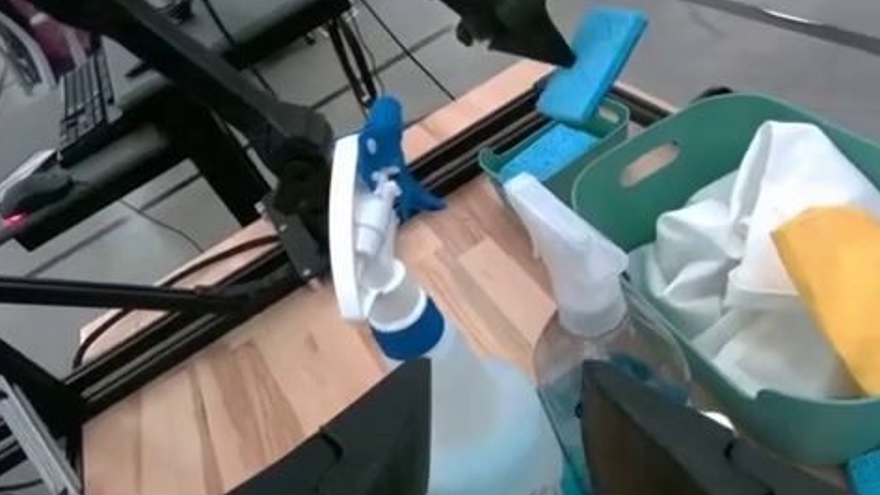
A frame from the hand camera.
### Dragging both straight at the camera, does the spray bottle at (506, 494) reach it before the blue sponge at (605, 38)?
yes

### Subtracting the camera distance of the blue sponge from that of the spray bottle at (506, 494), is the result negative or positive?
negative

